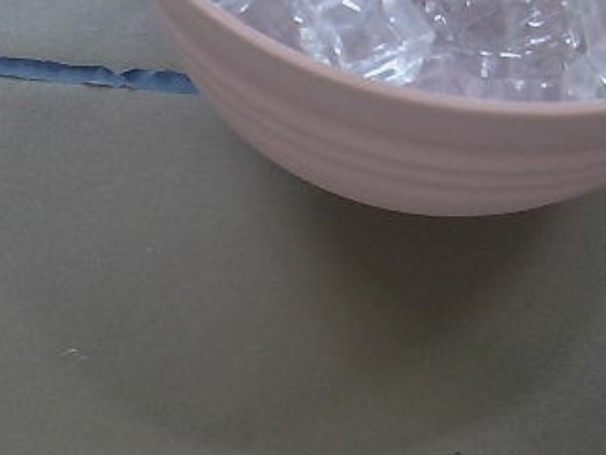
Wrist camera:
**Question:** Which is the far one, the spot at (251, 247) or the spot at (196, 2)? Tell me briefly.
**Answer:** It's the spot at (251, 247).

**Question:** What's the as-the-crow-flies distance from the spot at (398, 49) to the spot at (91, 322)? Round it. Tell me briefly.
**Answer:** It's about 13cm.

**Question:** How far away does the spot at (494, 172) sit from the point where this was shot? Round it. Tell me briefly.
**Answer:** 21cm, roughly.

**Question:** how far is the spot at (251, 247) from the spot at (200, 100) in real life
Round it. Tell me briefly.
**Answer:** It comes to 7cm.

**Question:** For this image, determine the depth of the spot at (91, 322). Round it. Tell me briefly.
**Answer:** 27cm, roughly.

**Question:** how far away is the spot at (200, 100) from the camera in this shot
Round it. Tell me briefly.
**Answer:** I'd say 32cm.

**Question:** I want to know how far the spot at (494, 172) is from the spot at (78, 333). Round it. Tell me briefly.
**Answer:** 13cm or so.

